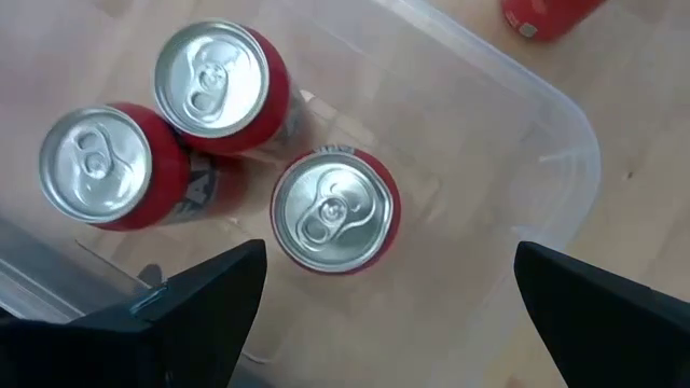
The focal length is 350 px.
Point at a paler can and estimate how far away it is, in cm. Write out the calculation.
Pixel: (229, 96)
Opposite edges: (225, 155), (243, 26)
Size in the image = √((243 − 225)² + (155 − 26)²) = 130 px
Actual size ≈ 6.2 cm
Distance = focal length × actual size / size in the image = 350 × 6.2 / 130 = 16.7 cm
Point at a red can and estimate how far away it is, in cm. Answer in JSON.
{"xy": [542, 19], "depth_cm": 24.8}
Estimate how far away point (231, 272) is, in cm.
8.3
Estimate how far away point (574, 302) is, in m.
0.080
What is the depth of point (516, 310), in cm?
28.2
